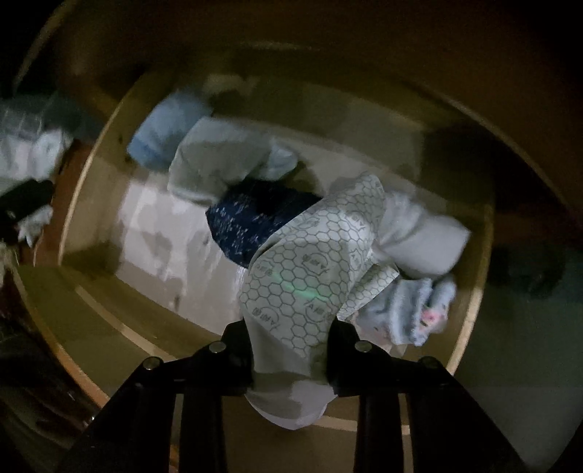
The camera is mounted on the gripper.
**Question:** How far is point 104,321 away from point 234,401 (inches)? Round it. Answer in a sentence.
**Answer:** The vector from point 104,321 to point 234,401 has a length of 5 in.

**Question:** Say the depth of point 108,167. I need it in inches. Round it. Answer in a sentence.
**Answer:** From the lens, point 108,167 is about 6 in away.

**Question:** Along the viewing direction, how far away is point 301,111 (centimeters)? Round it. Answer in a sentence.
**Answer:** Point 301,111 sits 15 cm from the camera.

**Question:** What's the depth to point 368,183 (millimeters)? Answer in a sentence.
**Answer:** From where the picture was taken, point 368,183 is about 118 mm away.

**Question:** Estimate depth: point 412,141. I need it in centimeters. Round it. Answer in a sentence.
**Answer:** The distance from the camera to point 412,141 is 14 cm.

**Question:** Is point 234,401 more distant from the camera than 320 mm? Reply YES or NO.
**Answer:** NO

